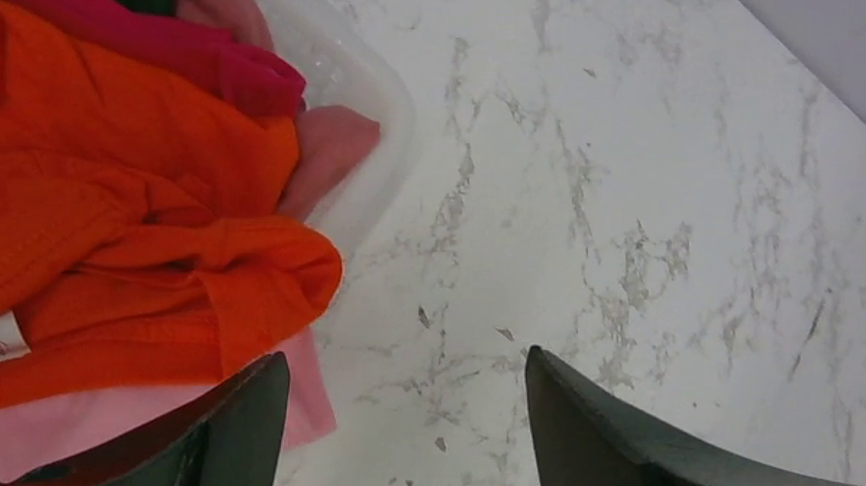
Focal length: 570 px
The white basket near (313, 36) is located 212 mm from the end effector's fingertips.
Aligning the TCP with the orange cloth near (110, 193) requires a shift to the left.
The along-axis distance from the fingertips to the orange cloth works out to 111 mm.
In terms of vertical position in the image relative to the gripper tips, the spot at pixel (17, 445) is further down.
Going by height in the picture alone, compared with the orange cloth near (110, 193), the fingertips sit lower.
